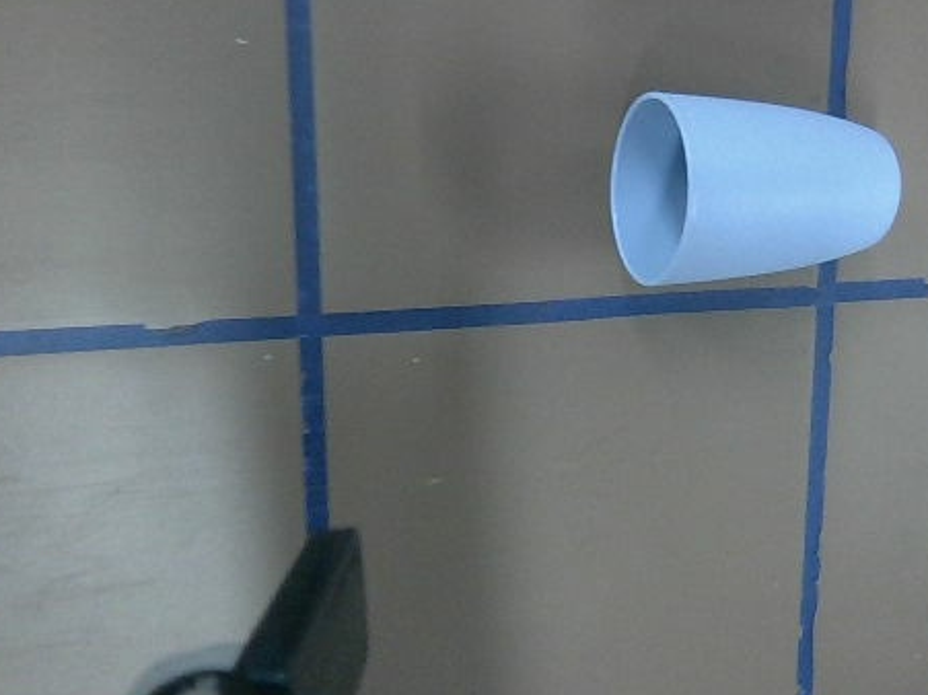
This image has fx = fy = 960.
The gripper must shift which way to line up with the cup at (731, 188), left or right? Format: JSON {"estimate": "right"}
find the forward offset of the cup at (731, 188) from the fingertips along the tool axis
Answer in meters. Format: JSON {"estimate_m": 0.221}
